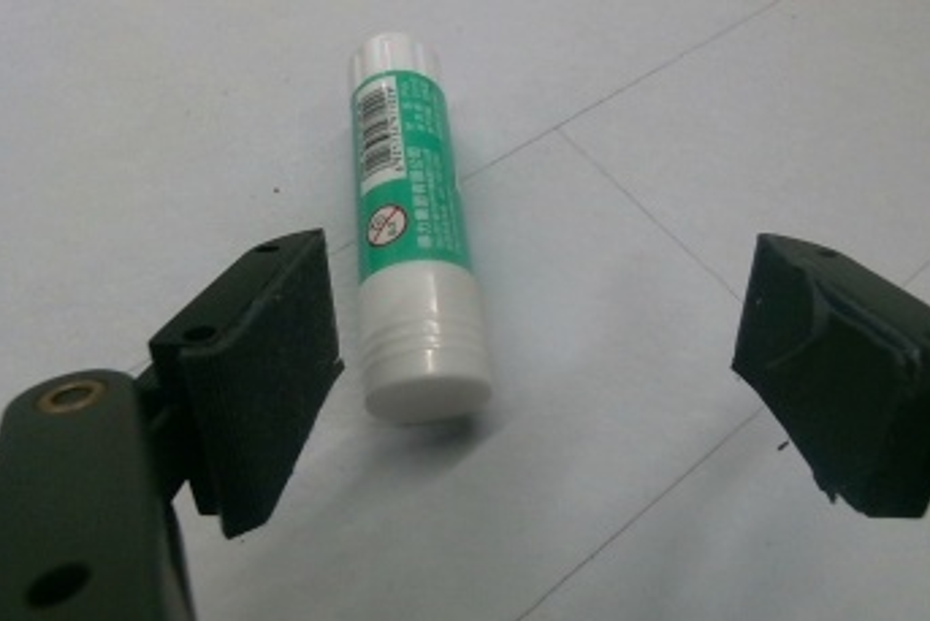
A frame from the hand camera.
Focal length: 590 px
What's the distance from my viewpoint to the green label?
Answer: 0.129 metres
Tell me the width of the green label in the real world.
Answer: 0.022 metres
